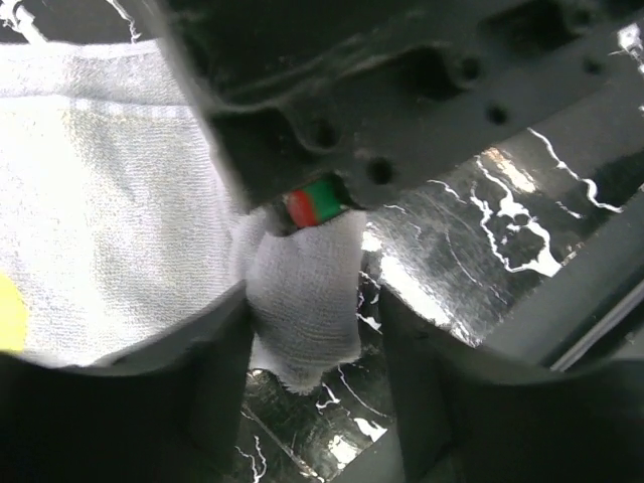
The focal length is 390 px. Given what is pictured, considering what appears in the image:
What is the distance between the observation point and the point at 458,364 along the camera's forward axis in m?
0.076

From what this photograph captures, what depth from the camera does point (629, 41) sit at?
0.548ft

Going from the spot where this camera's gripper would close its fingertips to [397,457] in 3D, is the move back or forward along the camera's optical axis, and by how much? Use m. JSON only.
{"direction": "back", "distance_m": 0.053}

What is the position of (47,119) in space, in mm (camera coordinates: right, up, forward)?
(-118, 54, 165)

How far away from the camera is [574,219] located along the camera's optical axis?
169 millimetres

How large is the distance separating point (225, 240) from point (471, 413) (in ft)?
0.433

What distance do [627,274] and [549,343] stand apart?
0.150 feet

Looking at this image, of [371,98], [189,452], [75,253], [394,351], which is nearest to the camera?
[371,98]

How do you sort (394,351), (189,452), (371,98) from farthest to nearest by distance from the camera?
(394,351), (189,452), (371,98)

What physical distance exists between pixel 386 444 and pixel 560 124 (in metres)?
0.159

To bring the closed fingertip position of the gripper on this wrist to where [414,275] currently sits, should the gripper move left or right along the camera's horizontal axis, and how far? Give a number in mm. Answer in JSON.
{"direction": "right", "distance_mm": 41}

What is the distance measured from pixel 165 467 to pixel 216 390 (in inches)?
0.73

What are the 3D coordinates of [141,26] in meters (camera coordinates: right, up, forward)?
(-0.078, 0.094, 0.167)

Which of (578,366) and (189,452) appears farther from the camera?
(578,366)

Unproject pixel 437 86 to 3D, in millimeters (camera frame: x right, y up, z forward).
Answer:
(14, 19, 47)

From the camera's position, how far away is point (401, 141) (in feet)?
0.156

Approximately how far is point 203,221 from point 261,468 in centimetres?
11.1

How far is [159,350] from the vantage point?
8.5cm

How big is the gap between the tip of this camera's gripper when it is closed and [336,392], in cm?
5.1

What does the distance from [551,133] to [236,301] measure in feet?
0.489

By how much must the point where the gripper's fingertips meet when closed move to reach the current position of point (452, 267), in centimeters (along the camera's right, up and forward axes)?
(5.8, 1.0, 2.0)

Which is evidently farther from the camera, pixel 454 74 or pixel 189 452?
pixel 189 452

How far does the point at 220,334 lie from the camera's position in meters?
0.093

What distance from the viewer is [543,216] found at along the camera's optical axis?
16.9 centimetres

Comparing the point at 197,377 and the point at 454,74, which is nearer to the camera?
the point at 454,74

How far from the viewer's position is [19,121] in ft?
0.540

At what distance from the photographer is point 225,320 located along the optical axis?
0.338 ft
